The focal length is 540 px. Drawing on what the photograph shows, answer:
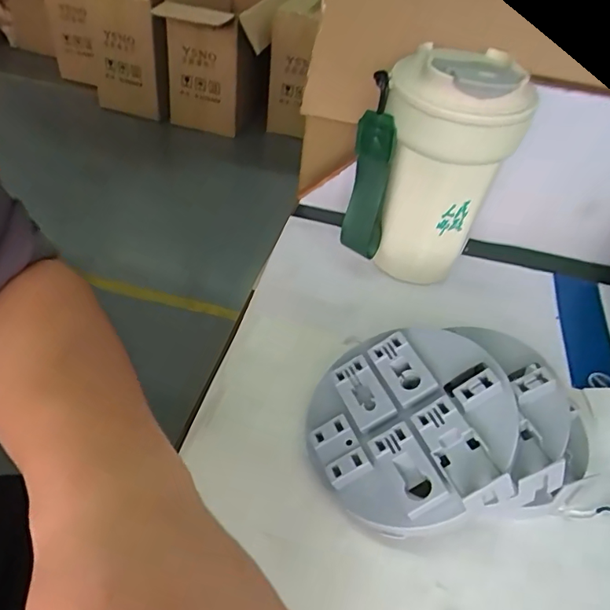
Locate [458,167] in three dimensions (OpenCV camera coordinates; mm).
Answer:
(94, -84, 329)

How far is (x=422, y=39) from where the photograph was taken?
329mm

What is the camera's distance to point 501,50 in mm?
373

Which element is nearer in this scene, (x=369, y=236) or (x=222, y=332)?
(x=369, y=236)

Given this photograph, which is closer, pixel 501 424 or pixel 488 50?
pixel 501 424

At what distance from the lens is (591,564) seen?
25.7 centimetres

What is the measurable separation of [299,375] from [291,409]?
0.03m

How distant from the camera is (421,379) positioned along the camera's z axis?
0.27 meters

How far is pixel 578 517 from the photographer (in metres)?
0.28

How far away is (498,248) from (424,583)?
29.9cm

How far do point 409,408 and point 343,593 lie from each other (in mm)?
88

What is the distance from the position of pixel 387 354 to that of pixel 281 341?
9.5cm

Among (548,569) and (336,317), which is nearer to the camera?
(548,569)

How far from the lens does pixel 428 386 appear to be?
266 mm

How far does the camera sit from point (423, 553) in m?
0.26

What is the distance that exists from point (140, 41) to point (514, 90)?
201.5 centimetres

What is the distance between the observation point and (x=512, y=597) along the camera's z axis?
244mm

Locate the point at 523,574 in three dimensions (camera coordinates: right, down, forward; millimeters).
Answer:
(103, 127, 253)

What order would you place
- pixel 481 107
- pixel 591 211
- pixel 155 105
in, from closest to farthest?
1. pixel 481 107
2. pixel 591 211
3. pixel 155 105

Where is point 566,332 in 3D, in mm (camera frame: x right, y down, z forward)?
(224, 23, 461)

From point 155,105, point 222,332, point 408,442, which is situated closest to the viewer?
point 408,442

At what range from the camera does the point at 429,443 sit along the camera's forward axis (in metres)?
0.25

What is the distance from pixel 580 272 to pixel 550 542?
0.812 ft
